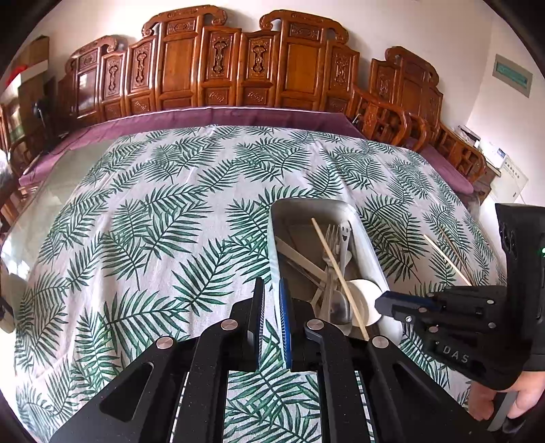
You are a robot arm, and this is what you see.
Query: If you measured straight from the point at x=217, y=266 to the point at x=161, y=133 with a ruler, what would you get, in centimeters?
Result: Looks like 47.2cm.
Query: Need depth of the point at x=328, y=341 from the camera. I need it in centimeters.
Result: The camera is 6.9cm from the point at x=328, y=341.
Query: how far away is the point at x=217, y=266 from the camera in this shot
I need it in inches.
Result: 10.2in or so.
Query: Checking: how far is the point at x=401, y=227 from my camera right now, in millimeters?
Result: About 348mm.
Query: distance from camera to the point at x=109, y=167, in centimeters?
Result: About 37.7cm from the camera.
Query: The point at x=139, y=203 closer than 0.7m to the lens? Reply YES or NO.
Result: YES.
